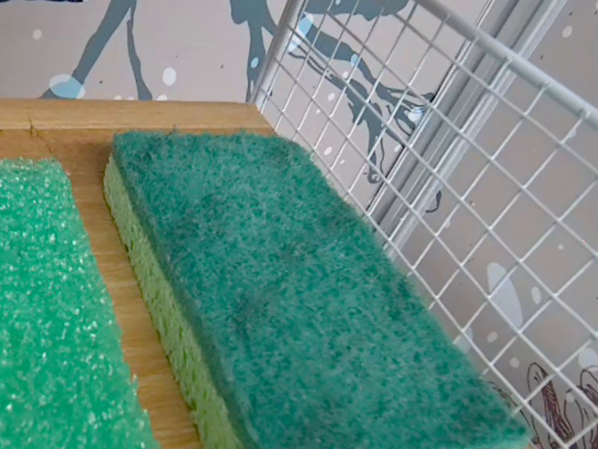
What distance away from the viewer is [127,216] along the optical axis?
18.0 cm

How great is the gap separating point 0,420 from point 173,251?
6.7 cm

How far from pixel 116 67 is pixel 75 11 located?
5.6 centimetres

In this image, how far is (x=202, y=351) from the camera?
143mm

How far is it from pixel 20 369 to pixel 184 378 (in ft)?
0.15

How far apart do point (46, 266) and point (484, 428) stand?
0.11 meters

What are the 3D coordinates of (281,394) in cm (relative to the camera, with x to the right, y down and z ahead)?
(-0.4, 3.5, 13.7)

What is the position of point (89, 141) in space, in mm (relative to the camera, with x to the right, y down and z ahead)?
(-76, -29, 218)

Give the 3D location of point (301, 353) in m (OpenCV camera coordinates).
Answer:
(0.000, 0.028, 0.149)

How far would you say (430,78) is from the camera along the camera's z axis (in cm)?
69.5

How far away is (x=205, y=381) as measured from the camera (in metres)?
0.14

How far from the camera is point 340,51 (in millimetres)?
600

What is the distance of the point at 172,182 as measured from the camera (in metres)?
0.18

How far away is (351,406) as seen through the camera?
0.14 metres

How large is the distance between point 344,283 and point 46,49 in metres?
0.35

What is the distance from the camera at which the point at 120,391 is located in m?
0.12

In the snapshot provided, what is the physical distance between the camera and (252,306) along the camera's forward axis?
0.15 metres
